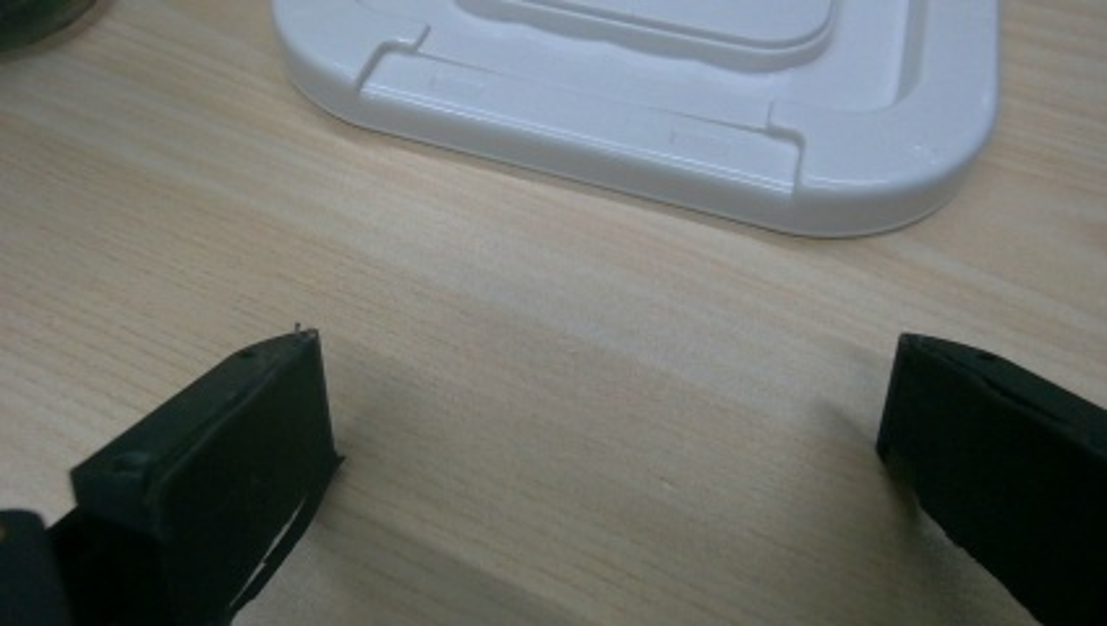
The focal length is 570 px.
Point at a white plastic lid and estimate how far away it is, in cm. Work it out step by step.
Pixel: (789, 116)
Edge pixels: (343, 118), (993, 118)
Size in the image = 993 - 343 = 650 px
Actual size: about 13.8 cm
Depth = focal length * actual size / size in the image = 570 * 13.8 / 650 = 12.1 cm
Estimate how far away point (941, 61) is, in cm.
12.3
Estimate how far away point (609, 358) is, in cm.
10.4
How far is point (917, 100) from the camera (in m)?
0.117
